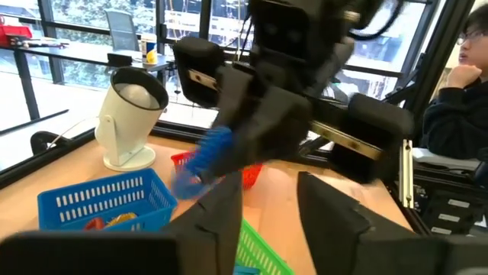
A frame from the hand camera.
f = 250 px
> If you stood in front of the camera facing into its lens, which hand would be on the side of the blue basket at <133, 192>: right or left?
right
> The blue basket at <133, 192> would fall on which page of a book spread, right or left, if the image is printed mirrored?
right
